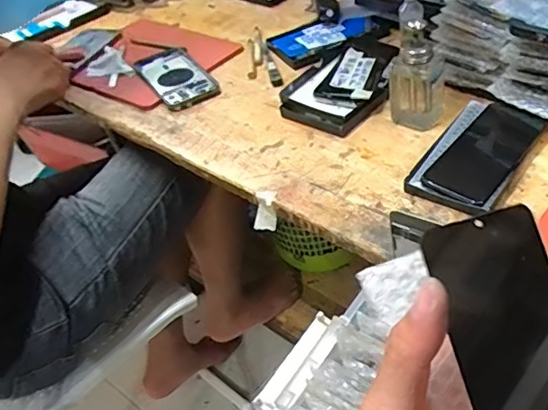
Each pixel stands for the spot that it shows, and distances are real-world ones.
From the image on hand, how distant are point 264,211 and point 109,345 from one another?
0.407 meters

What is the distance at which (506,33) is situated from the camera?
552 millimetres

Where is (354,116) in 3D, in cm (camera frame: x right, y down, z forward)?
(10.1, -10.8, 64.0)

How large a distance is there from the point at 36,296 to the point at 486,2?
2.112 ft

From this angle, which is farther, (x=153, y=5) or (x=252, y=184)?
(x=153, y=5)

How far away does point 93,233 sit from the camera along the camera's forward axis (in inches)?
29.76

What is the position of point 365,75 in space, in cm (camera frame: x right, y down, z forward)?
(12.0, -16.8, 67.3)

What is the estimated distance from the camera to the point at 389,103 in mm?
636

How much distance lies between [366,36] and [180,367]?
2.510ft

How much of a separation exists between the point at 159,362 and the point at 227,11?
26.36 inches

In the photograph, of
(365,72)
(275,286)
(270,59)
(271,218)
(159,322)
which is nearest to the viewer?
(271,218)

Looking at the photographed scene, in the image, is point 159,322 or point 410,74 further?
point 159,322

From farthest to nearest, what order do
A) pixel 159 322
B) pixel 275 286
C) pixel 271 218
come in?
pixel 275 286, pixel 159 322, pixel 271 218

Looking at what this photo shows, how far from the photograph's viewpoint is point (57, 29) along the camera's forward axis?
96.0cm

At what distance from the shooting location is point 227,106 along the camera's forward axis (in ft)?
2.404

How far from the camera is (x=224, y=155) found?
0.660 metres

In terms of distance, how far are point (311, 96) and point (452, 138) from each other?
203 millimetres

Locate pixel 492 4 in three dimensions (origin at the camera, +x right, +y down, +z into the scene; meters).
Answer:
(0.239, -0.221, 0.547)

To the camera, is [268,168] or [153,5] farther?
[153,5]

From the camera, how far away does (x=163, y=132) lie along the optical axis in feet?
2.343

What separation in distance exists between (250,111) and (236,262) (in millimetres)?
440

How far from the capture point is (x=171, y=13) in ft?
3.147

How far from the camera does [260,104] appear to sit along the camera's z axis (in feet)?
2.353
